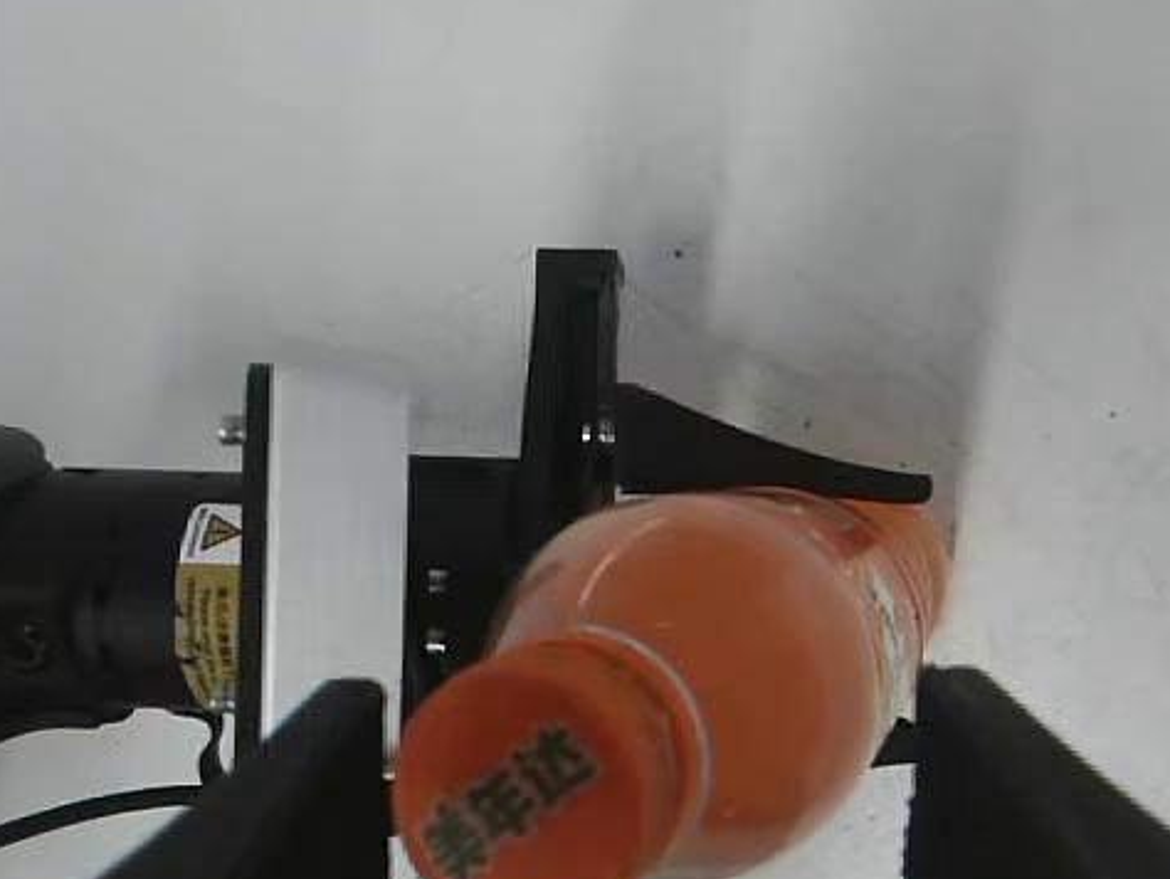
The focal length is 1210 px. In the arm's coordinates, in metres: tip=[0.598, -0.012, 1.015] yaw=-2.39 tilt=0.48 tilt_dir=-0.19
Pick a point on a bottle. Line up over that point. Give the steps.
Bottle: at (697, 672)
Where the gripper would land: (650, 770)
Gap right in the image ≈ -0.001 m
Gap up in the image ≈ 0.005 m
Image right, in the arm's axes = (cos(yaw), sin(yaw)) = (cos(-2.39), sin(-2.39)) = (-0.731, -0.683)
Image up, in the arm's axes = (-sin(yaw), cos(yaw)) = (0.683, -0.731)
Move = gap right × image right + gap up × image up = -0.001 × (-0.731, -0.683) + 0.005 × (0.683, -0.731) = (0.004, -0.003) m
Target = tip + move = (0.598, -0.012) + (0.004, -0.003) = (0.602, -0.015) m
Length of the move = √(0.004² + (-0.003)²) = 0.005 m
Already lined up (within 0.02 m)? 0.005 < 0.02, so yes
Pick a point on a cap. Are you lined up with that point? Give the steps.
Cap: at (549, 764)
Where the gripper would land: (650, 770)
Gap right in the image ≈ -0.009 m
Gap up in the image ≈ 0.001 m
Image right, in the arm's axes = (cos(yaw), sin(yaw)) = (cos(-2.39), sin(-2.39)) = (-0.731, -0.683)
Image up, in the arm's axes = (-sin(yaw), cos(yaw)) = (0.683, -0.731)
Move = gap right × image right + gap up × image up = -0.009 × (-0.731, -0.683) + 0.001 × (0.683, -0.731) = (0.007, 0.005) m
Target = tip + move = (0.598, -0.012) + (0.007, 0.005) = (0.605, -0.007) m
Length of the move = √(0.007² + 0.005²) = 0.009 m
Lined up (within 0.02 m)? 0.009 < 0.02, so yes
